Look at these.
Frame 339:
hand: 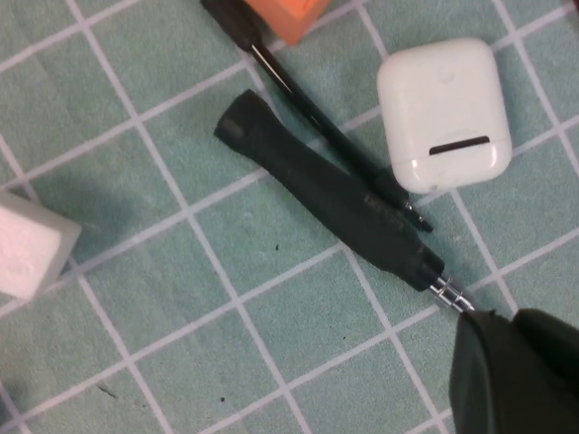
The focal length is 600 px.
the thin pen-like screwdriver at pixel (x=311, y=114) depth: 23 cm
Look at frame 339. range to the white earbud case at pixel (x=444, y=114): 22 cm
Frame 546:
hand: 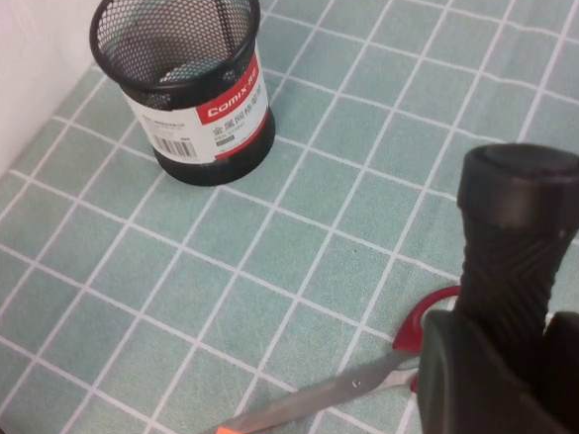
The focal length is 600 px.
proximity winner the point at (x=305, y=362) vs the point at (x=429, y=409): The point at (x=429, y=409)
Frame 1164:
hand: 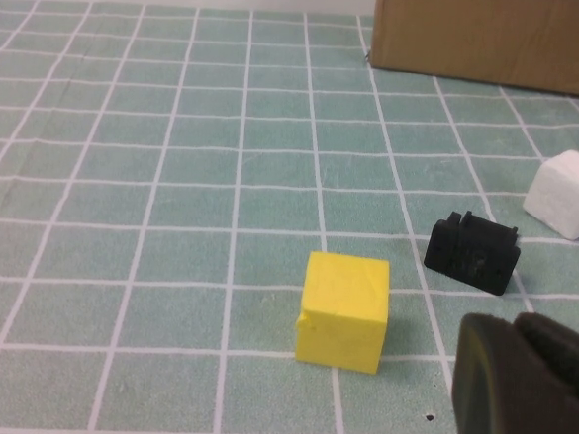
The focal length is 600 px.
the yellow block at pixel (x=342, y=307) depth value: 24 cm
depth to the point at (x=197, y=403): 24 cm
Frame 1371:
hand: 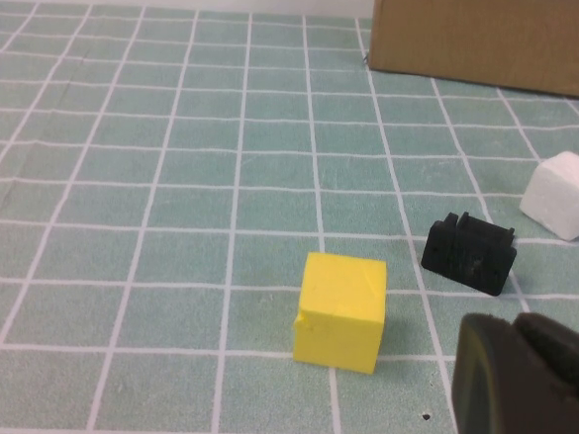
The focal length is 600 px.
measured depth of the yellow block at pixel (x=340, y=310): 24 cm
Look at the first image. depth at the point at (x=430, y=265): 22 cm
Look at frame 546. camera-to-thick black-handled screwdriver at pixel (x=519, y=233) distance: 10 cm
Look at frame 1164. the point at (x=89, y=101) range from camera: 42 cm
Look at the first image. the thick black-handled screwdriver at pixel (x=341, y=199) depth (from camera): 22 cm
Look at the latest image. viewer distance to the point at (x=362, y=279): 25 cm
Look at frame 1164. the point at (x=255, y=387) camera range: 25 cm
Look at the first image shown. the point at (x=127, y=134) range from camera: 23 cm
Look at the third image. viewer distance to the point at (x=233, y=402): 24 cm
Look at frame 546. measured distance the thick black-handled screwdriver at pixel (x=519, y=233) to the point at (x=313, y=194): 29 cm
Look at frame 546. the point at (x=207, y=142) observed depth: 36 cm
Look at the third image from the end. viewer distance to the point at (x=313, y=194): 39 cm
